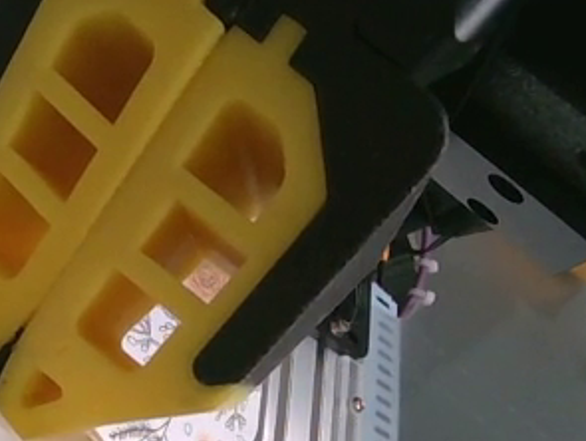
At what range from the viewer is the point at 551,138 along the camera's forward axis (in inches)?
4.38

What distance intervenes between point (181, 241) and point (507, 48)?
0.159ft

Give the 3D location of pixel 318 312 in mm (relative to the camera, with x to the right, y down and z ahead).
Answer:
(3, 10, 87)

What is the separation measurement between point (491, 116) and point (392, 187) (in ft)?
0.142

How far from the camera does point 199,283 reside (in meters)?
0.089

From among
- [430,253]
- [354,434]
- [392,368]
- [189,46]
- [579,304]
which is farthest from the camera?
[579,304]

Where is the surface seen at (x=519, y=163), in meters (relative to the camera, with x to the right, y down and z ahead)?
(0.033, -0.008, 0.120)

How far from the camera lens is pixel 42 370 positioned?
91 mm

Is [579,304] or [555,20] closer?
[555,20]

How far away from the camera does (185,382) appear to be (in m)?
0.087

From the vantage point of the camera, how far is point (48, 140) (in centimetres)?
9.4

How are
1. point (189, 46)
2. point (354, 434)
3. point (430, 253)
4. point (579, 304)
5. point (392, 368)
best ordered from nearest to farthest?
point (189, 46) < point (354, 434) < point (392, 368) < point (430, 253) < point (579, 304)

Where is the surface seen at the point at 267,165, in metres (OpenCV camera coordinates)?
(-0.003, -0.006, 0.088)

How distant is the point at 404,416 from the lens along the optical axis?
1.727ft

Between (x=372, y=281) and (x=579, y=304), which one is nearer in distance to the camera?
(x=372, y=281)

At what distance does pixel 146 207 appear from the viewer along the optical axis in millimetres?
87

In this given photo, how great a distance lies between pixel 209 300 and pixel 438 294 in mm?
556

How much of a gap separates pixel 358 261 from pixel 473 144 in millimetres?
45

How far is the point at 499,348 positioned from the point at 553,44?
0.614 m

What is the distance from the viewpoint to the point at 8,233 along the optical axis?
9.7cm

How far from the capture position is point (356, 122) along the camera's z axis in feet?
0.267

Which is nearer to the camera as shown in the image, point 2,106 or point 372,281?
point 2,106

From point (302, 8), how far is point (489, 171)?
0.169 feet
